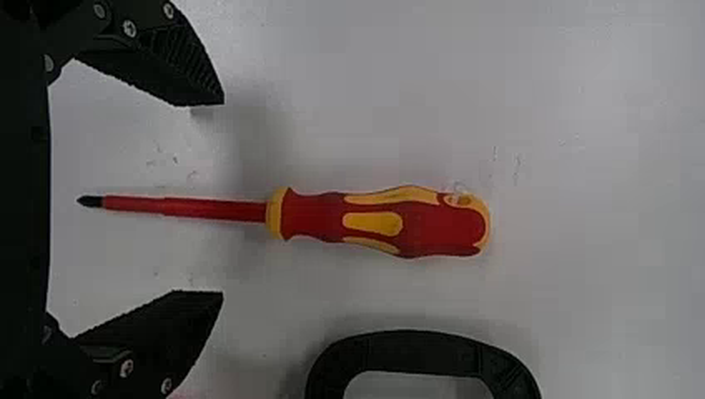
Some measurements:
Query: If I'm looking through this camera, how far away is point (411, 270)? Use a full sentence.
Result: From the viewpoint of this photo, point (411, 270) is 18.5cm away.
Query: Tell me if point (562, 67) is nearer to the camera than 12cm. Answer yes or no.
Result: No.
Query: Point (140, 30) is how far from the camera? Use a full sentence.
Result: The estimated depth of point (140, 30) from the camera is 12.1cm.
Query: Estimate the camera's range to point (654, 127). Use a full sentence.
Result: The distance from the camera to point (654, 127) is 18.6cm.
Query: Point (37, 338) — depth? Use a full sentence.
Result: The camera is separated from point (37, 338) by 8.2cm.
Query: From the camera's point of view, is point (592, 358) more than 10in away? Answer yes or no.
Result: No.
